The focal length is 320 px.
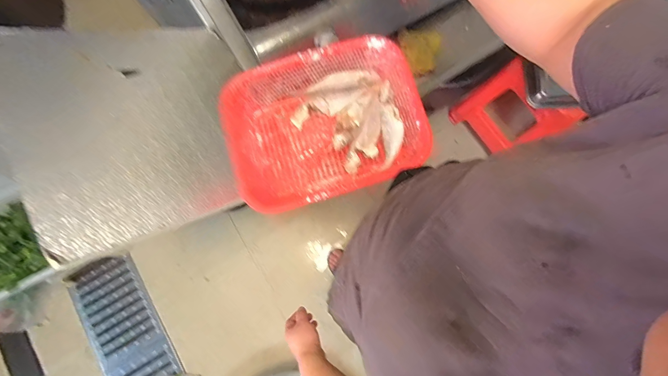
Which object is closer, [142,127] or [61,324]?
[142,127]

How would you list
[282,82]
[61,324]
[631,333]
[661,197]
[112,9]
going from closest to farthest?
[631,333]
[661,197]
[282,82]
[61,324]
[112,9]

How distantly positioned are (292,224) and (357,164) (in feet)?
2.568

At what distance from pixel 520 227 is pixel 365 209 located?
1.164 m

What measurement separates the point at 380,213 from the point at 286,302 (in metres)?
1.103

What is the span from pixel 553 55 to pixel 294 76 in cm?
48.2

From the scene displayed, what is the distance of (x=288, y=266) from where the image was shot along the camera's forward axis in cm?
143.6

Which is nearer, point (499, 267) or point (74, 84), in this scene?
point (499, 267)

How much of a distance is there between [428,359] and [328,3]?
67.6 cm

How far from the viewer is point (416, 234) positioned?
1.180 ft

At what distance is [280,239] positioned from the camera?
4.716ft

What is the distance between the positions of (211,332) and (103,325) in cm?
46.4

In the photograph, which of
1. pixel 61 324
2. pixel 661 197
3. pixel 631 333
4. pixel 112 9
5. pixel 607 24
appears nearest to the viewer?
pixel 631 333

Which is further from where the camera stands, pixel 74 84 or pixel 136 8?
pixel 136 8

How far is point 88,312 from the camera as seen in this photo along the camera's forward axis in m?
1.393

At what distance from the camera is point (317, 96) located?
741mm

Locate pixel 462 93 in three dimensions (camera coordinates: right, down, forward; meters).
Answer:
(0.518, -0.381, 1.305)

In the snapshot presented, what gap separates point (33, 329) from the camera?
1.381m

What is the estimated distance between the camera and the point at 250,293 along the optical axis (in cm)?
141.3

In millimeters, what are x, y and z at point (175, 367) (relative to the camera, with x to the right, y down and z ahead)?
(-662, 746, 1351)

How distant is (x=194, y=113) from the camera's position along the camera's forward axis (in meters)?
0.860

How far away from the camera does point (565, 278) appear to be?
222 millimetres

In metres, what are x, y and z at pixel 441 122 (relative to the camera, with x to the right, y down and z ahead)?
(0.489, -0.297, 1.473)
